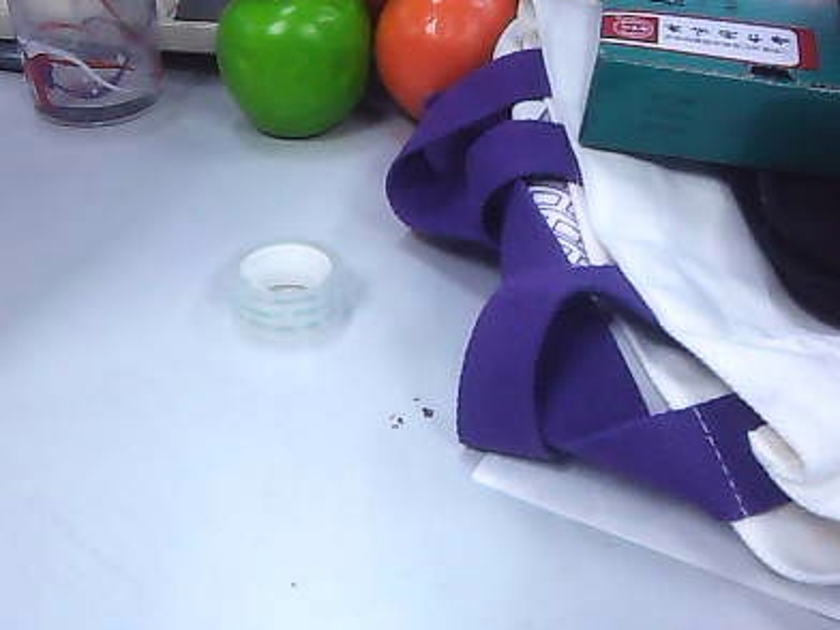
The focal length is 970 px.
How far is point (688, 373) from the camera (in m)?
0.28
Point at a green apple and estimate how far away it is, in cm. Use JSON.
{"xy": [296, 52], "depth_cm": 47.1}
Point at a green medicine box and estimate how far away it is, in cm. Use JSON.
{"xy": [751, 35], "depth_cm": 33.0}
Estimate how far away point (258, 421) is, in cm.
33.0
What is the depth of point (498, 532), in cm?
28.5
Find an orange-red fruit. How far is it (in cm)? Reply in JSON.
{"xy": [448, 39], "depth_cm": 46.5}
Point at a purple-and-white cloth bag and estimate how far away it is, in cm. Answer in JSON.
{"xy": [652, 346], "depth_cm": 28.6}
